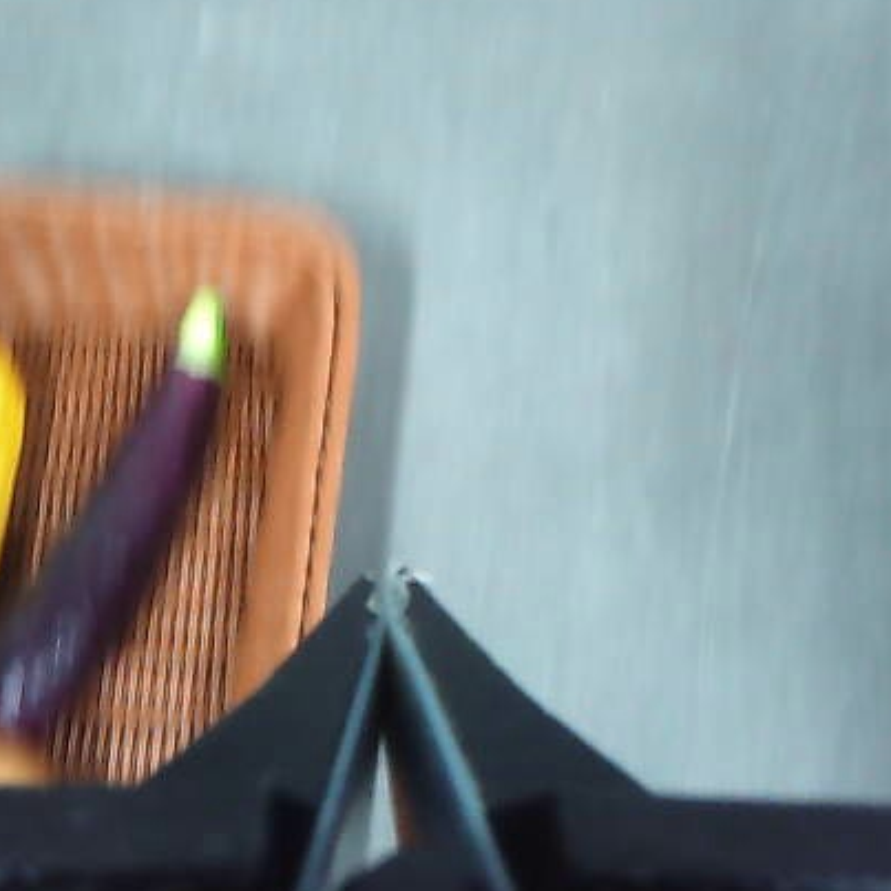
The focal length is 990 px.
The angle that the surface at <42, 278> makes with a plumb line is 17 deg.
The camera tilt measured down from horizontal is 73 deg.
